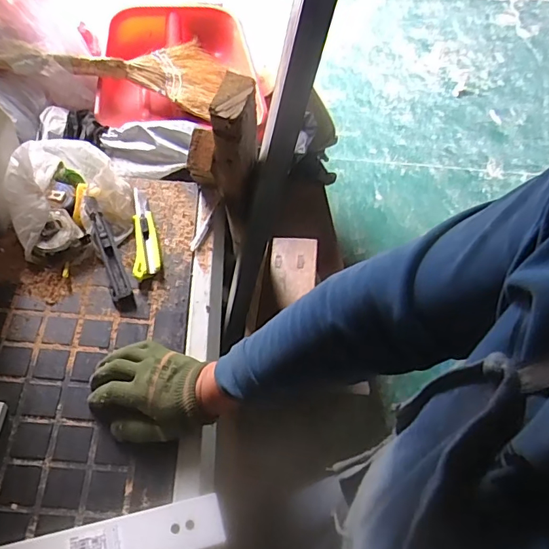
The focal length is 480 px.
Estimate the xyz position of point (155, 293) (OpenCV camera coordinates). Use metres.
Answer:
(-0.182, 0.027, 0.701)

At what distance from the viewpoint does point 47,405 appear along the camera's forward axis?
0.577 m

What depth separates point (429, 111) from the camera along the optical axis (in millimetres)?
2669

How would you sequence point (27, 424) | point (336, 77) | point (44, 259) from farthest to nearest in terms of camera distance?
point (336, 77)
point (44, 259)
point (27, 424)

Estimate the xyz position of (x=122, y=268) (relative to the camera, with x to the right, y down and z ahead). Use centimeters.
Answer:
(-23.1, -0.9, 69.6)

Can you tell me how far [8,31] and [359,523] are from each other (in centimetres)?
136.8

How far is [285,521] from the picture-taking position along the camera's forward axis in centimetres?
74.9

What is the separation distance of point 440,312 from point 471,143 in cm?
244.6

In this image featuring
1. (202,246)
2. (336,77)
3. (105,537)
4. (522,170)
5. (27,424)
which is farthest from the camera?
(336,77)

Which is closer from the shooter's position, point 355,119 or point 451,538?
point 451,538

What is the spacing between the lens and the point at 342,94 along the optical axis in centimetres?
270.9

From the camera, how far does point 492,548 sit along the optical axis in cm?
25.6

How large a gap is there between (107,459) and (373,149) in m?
2.151

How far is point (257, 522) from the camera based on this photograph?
743 mm

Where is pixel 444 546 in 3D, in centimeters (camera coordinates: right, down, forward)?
(8.9, 14.5, 27.5)

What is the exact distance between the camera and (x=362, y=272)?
43.5 centimetres

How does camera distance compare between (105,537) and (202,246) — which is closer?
(105,537)

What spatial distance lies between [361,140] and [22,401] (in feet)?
7.125

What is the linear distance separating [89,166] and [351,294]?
49.8cm

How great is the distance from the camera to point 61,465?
0.543 m

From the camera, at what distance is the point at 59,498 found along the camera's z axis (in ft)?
1.719

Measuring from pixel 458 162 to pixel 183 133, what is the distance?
172.3 cm

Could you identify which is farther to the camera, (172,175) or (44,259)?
(172,175)
